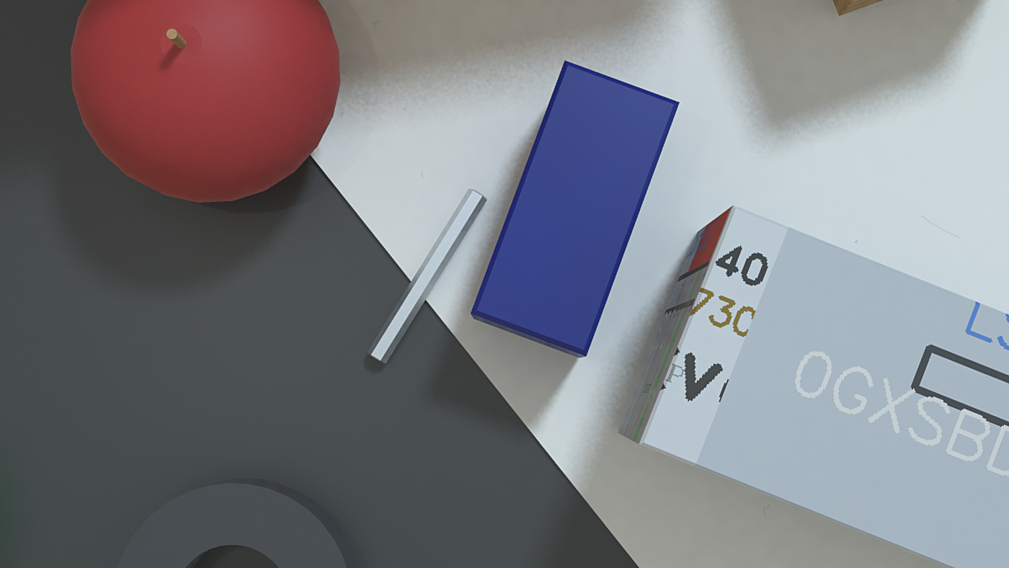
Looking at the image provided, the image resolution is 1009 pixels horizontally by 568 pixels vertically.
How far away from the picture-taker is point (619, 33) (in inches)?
16.97

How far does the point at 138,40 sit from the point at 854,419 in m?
0.196

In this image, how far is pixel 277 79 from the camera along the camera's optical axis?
0.373 m

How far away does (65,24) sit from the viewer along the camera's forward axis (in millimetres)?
433

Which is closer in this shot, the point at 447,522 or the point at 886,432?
the point at 886,432

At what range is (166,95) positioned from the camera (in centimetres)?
36.7

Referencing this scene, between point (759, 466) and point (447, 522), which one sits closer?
point (759, 466)

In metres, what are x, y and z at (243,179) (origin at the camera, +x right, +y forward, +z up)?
(-0.067, 0.385, 0.027)

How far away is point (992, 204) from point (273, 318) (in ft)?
0.682

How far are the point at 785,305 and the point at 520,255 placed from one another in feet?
0.231

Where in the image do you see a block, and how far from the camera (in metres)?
(574, 210), 0.387 metres

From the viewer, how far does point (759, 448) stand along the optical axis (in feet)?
1.161

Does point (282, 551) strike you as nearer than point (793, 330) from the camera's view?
No

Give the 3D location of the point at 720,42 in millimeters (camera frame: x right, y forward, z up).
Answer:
(62, 431, 70)

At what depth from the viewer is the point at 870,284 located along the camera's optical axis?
35.6 centimetres

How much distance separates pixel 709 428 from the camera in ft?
1.162

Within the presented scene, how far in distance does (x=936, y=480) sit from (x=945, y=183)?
0.357 ft

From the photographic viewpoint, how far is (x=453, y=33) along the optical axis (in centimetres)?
43.1
